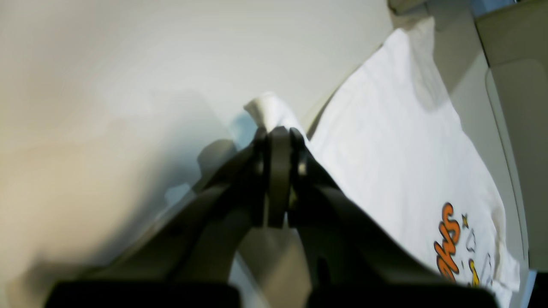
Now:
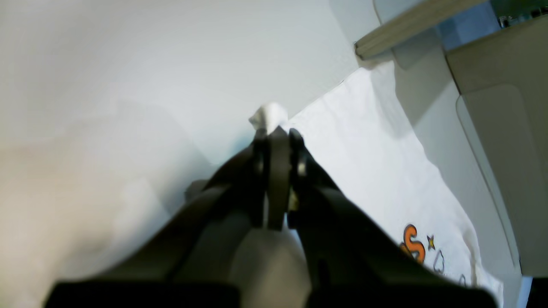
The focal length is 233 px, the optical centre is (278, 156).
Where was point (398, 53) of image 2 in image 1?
[432, 11]
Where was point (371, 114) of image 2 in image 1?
[410, 80]
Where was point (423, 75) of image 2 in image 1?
[458, 40]
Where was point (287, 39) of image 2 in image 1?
out of view
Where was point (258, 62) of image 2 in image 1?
[294, 11]
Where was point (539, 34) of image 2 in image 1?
out of view
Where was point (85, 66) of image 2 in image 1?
out of view
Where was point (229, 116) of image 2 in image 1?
[264, 73]
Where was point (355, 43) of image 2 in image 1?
out of view
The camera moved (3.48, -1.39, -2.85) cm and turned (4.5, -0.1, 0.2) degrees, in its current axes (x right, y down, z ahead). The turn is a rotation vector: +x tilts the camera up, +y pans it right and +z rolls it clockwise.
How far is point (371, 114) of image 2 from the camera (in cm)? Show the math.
In image 1: (410, 80)
Lens distortion: small
Corrected for the turn = (410, 80) rotated by (-4.5, 0.1, -0.2) degrees = (407, 99)
Shift in x = 407 − 371 = 36 px
Pixels from centre = 407 − 278 = 129 px
Depth = (focal length × move right − pixels from centre × move ahead) / shift = (233 × 3.48 − 129 × (-2.85)) / 36 = (810.84 − (-367.65)) / 36 = 1178.49 / 36 = 32.7 cm
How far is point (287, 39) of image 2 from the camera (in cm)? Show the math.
In image 1: out of view, so can't triangulate
Depth by eye ≈ 27.0 cm
